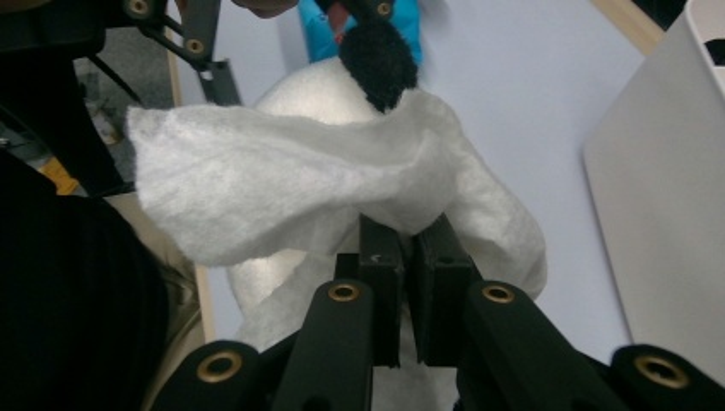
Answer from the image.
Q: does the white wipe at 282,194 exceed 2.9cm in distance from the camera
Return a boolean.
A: true
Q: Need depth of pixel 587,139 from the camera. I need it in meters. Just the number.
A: 0.337
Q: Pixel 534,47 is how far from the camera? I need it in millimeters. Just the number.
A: 425
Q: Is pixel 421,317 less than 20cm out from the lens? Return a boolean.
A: true
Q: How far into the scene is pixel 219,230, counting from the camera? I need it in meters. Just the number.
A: 0.071
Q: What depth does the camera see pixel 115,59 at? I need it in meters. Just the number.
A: 1.348
